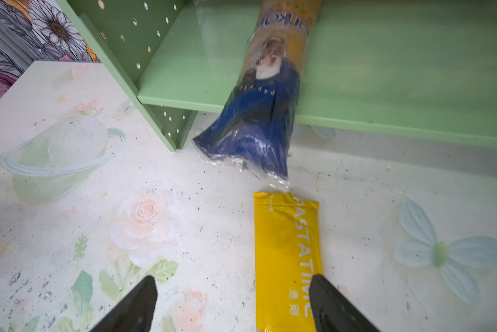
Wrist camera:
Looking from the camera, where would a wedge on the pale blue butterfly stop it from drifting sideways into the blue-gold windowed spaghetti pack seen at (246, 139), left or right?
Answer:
left
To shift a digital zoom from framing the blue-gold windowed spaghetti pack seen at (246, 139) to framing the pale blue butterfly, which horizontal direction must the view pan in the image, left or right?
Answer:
right
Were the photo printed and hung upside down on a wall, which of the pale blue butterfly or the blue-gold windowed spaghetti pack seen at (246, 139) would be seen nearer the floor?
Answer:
the blue-gold windowed spaghetti pack
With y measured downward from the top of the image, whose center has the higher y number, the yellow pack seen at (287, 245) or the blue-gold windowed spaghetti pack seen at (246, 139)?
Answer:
the yellow pack
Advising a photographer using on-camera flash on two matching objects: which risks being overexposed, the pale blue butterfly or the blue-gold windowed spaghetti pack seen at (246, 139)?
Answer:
the blue-gold windowed spaghetti pack
